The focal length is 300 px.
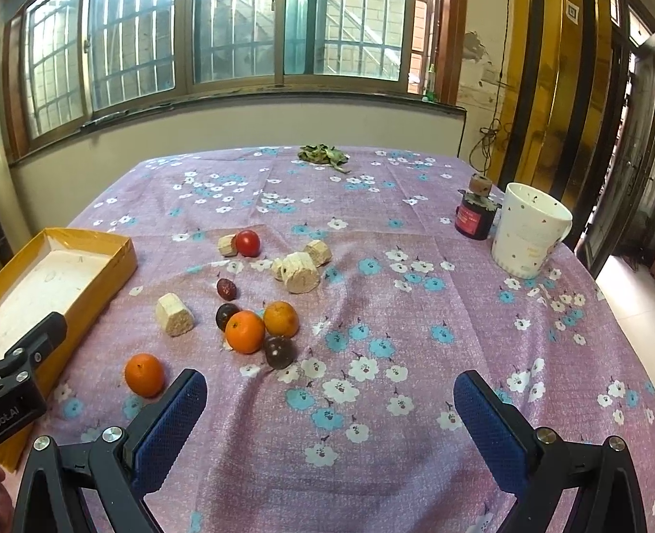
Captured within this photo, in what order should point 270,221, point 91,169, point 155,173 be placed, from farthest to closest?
point 91,169 → point 155,173 → point 270,221

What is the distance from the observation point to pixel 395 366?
0.754ft

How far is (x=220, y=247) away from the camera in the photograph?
326 mm

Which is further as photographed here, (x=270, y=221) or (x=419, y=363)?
(x=270, y=221)

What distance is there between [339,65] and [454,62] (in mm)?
567

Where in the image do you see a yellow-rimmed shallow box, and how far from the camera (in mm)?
[91,241], 316 mm

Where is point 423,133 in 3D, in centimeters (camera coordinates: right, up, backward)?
(46.6, 65.6, -128.8)

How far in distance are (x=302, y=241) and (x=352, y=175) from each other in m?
0.262

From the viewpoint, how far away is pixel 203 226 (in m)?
0.389

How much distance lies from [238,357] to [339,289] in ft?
0.398

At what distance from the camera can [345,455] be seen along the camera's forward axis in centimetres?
17.0

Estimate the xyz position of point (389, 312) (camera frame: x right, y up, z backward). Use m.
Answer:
(0.060, -0.044, -0.279)

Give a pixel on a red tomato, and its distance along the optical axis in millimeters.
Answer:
(247,242), 326 millimeters

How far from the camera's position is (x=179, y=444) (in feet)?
0.246

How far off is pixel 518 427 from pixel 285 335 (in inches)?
7.78

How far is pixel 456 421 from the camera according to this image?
0.187 meters

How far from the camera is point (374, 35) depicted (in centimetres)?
115.6

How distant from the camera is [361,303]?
28.8cm

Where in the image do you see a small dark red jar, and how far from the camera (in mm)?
(475, 215), 380 mm

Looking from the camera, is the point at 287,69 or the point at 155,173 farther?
the point at 287,69

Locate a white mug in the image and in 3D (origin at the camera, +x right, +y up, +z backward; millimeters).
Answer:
(528, 234), at (240, 42, -294)

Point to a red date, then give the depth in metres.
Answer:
(226, 288), 0.274 metres
